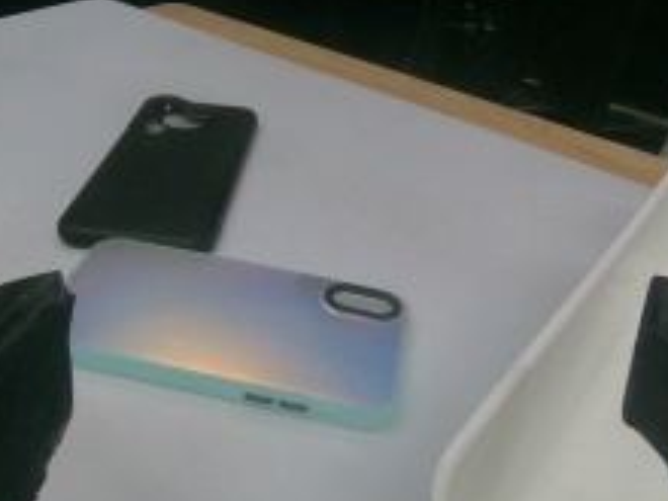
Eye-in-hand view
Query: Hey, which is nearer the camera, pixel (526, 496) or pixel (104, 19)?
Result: Pixel (526, 496)
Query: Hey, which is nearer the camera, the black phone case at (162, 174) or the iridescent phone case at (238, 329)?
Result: The iridescent phone case
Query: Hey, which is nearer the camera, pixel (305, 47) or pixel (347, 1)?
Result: Pixel (305, 47)
